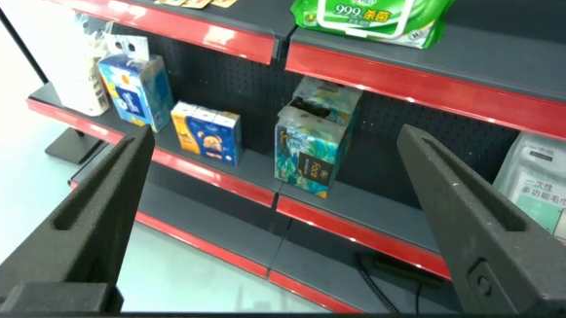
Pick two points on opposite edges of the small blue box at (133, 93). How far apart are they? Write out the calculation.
Real size ≈ 15.1 cm
Endpoints: (113, 99), (169, 84)
Apparent size = √((169 - 113)² + (99 - 84)²) = 58 px
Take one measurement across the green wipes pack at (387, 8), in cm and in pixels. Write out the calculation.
Real size ≈ 20.9 cm
Endpoints: (291, 8), (446, 8)
Apparent size = 446 - 291 = 155 px
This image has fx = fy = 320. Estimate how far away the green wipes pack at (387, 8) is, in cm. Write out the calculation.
Depth = focal length × real size / apparent size = 320 × 20.9 / 155 = 43.1 cm
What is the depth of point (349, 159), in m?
0.797
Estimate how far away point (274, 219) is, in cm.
107.2
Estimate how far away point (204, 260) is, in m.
1.144
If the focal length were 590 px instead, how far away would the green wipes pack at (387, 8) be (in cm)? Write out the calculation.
Depth = focal length × real size / apparent size = 590 × 20.9 / 155 = 79.6 cm
